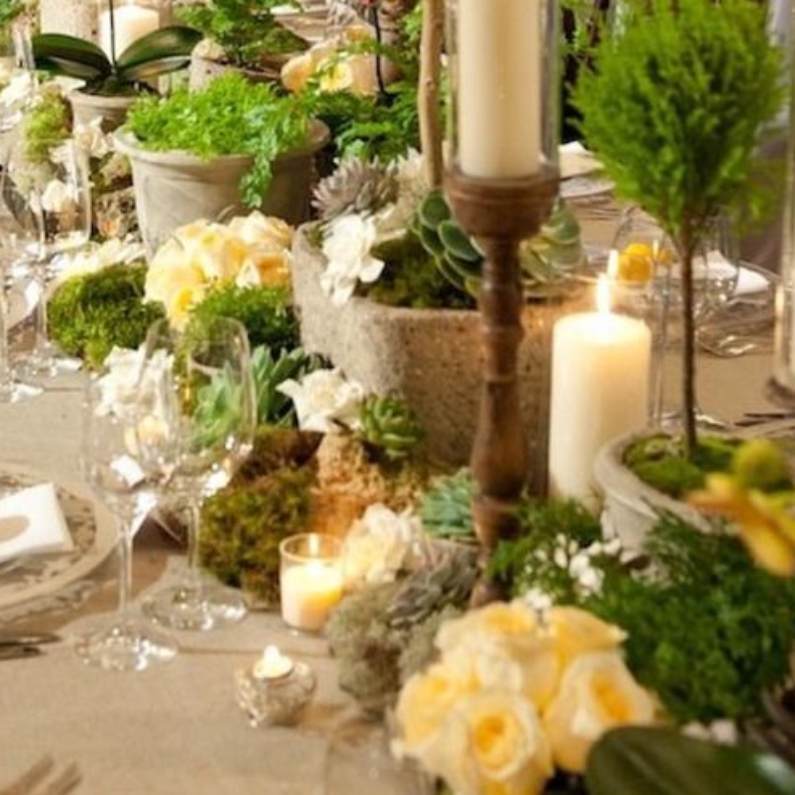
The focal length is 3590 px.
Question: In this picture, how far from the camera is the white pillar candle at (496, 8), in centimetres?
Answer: 229 centimetres

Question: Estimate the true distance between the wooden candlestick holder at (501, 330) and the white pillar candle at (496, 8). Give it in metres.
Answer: 0.21 metres

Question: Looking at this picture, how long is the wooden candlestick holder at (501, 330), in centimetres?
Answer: 24 centimetres

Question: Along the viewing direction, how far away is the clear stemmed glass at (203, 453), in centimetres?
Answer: 249 centimetres

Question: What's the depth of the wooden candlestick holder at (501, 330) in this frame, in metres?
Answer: 2.30 metres

